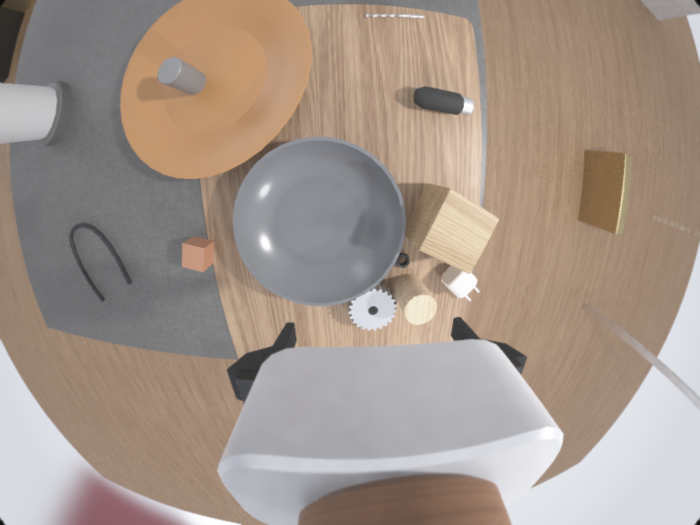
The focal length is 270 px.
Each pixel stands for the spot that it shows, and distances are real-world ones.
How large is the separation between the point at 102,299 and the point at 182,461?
2.547 m

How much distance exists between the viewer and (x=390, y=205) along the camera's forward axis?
0.720ft

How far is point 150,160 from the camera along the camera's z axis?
185mm

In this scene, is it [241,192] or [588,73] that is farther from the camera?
[588,73]

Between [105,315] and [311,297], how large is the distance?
1.034 feet

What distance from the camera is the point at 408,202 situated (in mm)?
239

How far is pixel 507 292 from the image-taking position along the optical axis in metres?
1.161

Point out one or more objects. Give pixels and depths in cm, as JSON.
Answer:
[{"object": "plug", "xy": [459, 282], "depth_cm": 24.2}, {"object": "nut", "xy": [403, 263], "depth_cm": 25.6}, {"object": "bowl", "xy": [319, 221], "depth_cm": 23.6}, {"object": "gear", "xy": [373, 313], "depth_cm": 25.8}, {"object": "cube", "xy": [450, 227], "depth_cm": 19.4}, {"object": "cylinder", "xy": [414, 299], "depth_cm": 22.1}]

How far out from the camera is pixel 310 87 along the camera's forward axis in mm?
198

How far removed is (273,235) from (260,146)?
0.267 feet

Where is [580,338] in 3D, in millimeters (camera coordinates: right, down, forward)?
(1635, 540, 1359)

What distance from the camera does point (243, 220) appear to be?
0.214 metres

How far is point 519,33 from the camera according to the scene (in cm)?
72.3

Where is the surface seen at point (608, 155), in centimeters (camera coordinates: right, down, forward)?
(120.4, -50.1, 76.9)

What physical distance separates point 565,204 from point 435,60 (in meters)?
1.295

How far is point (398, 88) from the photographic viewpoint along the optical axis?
20.2 centimetres

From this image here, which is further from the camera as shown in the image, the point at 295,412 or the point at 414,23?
the point at 414,23

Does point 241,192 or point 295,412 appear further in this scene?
point 241,192
